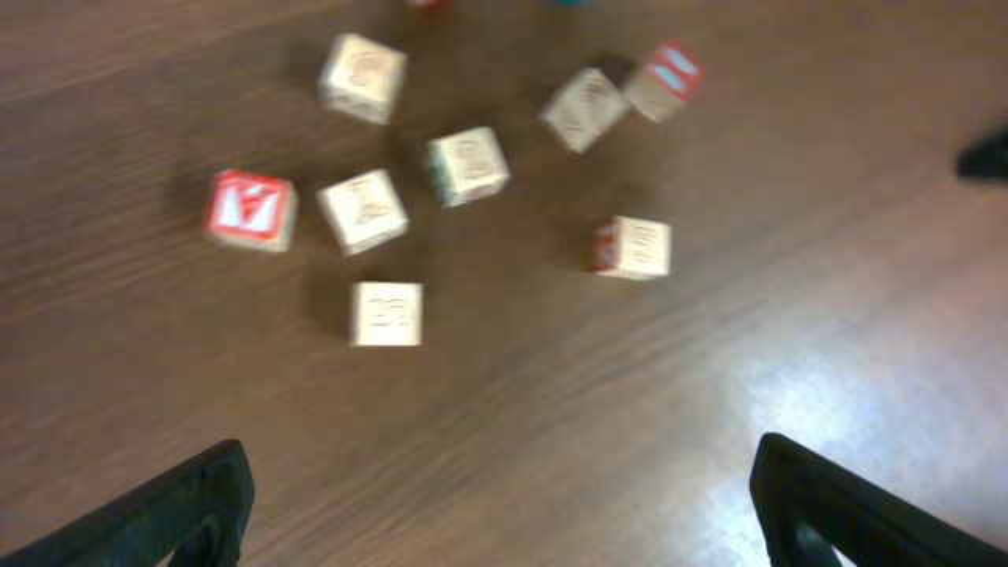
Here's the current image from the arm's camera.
To fit around the plain-faced block, the fingers should spread 0.034 metres.
From the lens, the plain-faced block is about 0.249 metres away.
